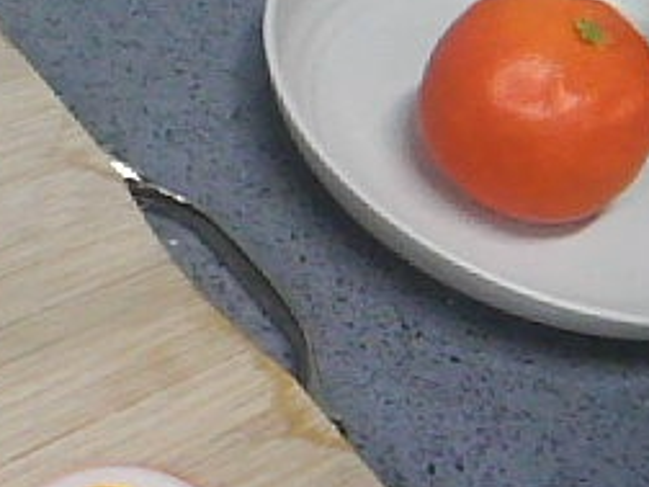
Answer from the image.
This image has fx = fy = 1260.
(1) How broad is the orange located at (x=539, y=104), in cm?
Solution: I'd put it at 7.0 cm.
